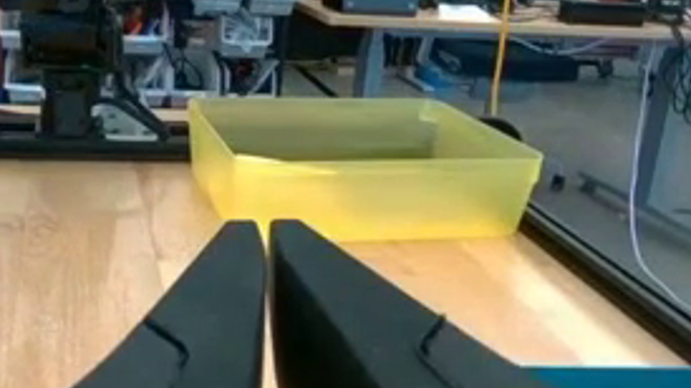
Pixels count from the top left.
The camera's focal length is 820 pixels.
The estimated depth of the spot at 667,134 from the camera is 317.2 cm.
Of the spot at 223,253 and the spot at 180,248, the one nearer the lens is the spot at 223,253.
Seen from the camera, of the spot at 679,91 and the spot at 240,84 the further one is the spot at 679,91.
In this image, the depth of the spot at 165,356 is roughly 6.7 cm.
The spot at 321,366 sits 8.2 cm from the camera.
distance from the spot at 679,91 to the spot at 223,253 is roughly 328.7 cm
